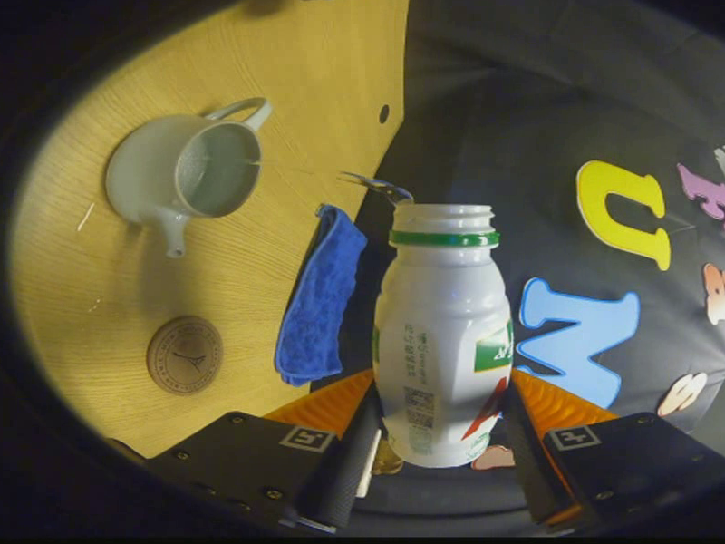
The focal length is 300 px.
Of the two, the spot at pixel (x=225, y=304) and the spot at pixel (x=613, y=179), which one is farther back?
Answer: The spot at pixel (x=613, y=179)
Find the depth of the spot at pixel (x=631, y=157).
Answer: 43.0 cm
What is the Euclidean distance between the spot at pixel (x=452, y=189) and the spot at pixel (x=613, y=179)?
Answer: 37.6 cm
